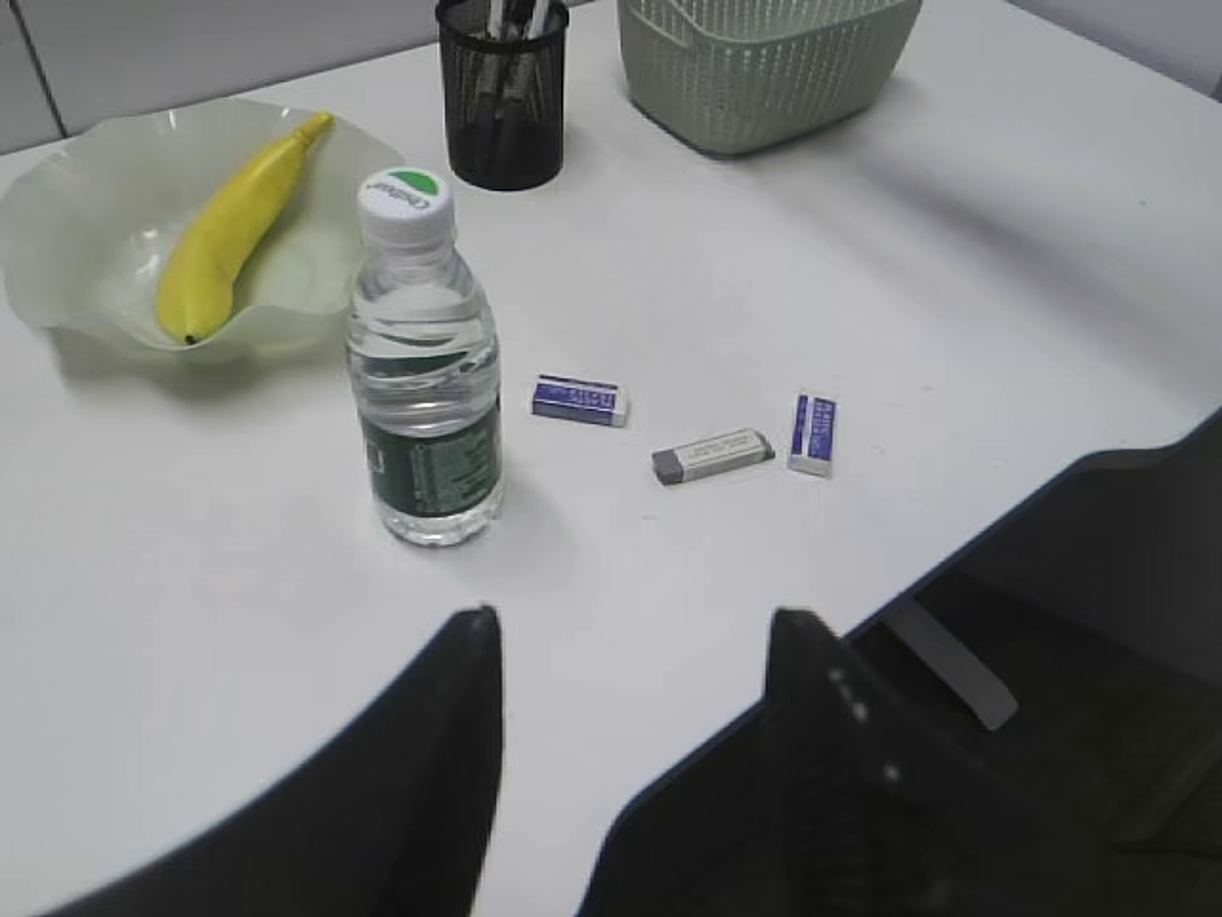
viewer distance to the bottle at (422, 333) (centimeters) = 33.9
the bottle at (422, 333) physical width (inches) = 2.2
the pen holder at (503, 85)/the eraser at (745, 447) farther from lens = pen holder
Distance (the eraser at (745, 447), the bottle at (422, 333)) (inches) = 7.6
